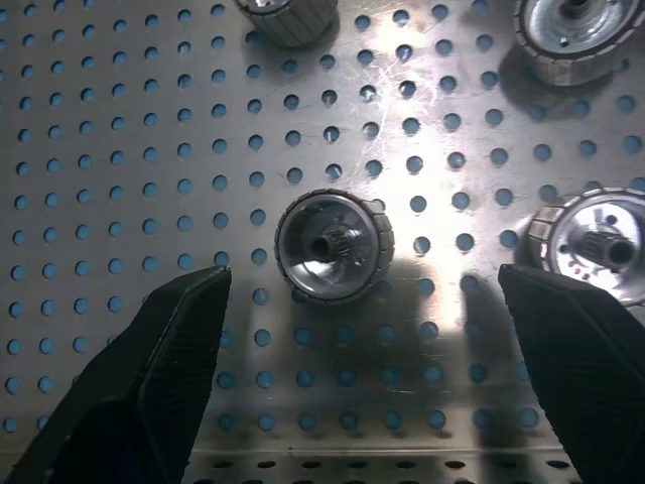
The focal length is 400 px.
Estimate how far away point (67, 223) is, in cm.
16.4
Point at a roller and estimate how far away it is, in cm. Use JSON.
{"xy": [334, 244], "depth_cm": 12.0}
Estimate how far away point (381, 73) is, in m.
0.151
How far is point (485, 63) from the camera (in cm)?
14.5
